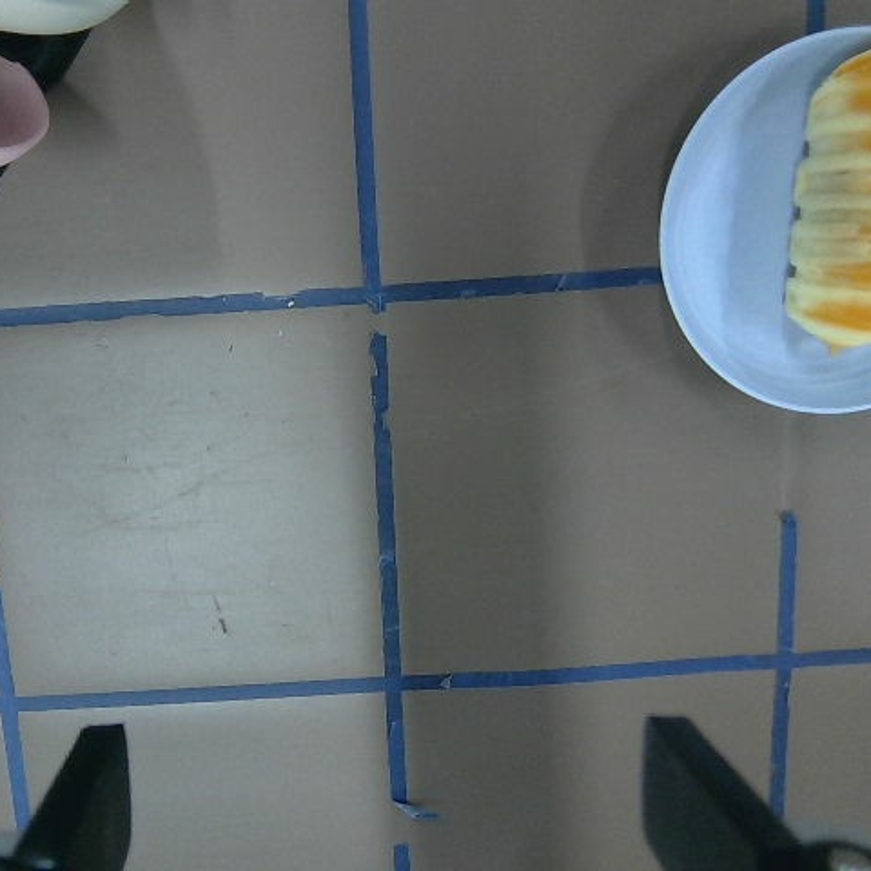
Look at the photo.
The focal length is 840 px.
How far left or right of the fingertips is the plate at x=726, y=225 in cm?
Answer:
Right by 21.6 centimetres
In gripper-forward terms, how far away is the plate at x=726, y=225 from the tips in cm?
Answer:
32.8 centimetres
